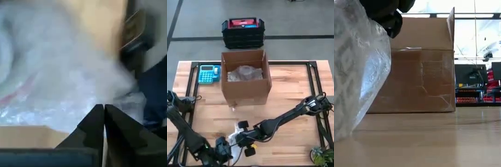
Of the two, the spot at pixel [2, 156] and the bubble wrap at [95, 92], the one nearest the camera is the spot at pixel [2, 156].
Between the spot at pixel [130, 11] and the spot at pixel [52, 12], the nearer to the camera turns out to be the spot at pixel [52, 12].
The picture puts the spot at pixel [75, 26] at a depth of 23.7cm.
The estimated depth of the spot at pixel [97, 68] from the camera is 23.1cm.
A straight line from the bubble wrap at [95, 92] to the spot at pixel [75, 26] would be 9.3cm long.
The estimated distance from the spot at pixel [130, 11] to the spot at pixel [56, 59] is 14.3cm.
